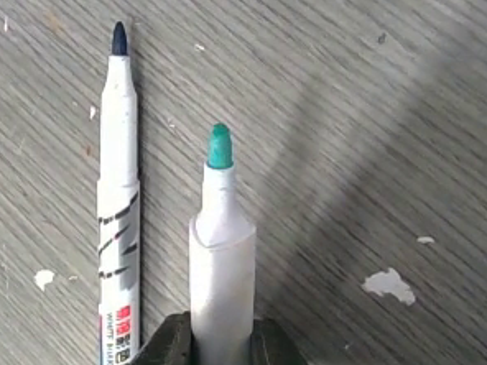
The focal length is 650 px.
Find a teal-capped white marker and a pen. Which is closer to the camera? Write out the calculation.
Teal-capped white marker: pixel (219, 231), depth ≈ 11.7 cm
Pen: pixel (117, 180), depth ≈ 15.2 cm
Compare the depths: 11.7 < 15.2
Closer: teal-capped white marker
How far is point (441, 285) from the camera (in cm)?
12.3
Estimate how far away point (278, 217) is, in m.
0.14
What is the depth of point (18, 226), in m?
0.19
